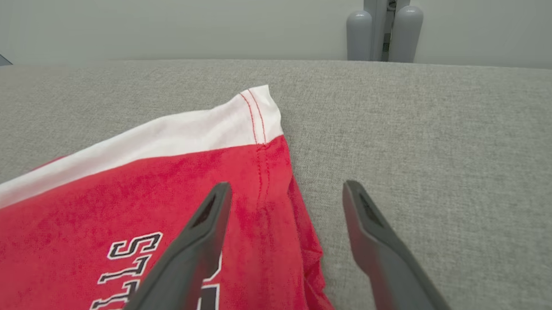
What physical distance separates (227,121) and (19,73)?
331 mm

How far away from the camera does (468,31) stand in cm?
40.9

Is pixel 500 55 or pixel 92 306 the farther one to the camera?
pixel 500 55

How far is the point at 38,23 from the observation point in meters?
0.62

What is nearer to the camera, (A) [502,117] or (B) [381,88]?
(A) [502,117]

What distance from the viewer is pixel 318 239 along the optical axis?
0.427 feet

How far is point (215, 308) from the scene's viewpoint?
0.11 m

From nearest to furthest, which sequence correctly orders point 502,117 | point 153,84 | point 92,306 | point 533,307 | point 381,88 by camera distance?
point 533,307, point 92,306, point 502,117, point 381,88, point 153,84

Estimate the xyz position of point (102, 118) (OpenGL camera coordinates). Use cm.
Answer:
(-13.9, 2.9, -22.4)

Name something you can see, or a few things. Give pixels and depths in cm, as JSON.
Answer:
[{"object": "garment", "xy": [92, 204], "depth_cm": 14.9}]

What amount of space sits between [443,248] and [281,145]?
0.309 feet

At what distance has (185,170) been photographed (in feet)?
0.50

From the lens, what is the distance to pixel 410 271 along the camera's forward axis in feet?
0.22

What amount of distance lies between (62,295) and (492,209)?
0.680ft

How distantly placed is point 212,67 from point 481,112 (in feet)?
0.68

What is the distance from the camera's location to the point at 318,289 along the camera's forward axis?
0.377 feet

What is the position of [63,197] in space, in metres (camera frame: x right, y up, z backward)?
(-0.116, -0.023, -0.150)

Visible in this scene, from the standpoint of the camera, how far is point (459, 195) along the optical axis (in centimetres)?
13.0
